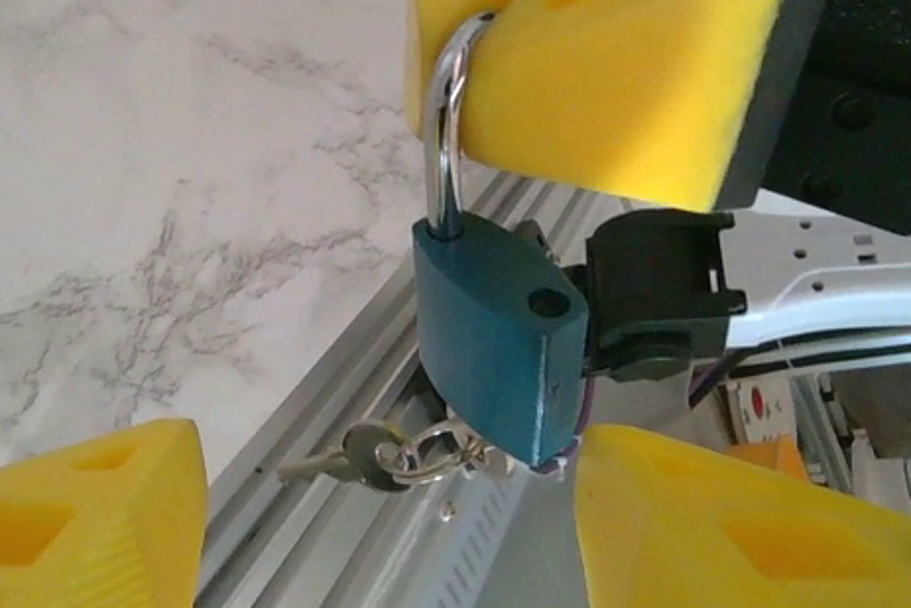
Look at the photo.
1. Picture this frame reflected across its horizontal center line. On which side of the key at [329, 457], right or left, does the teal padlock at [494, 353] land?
right
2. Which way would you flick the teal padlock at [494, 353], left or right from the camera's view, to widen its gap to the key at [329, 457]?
right
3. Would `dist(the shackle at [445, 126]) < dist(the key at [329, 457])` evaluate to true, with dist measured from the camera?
yes
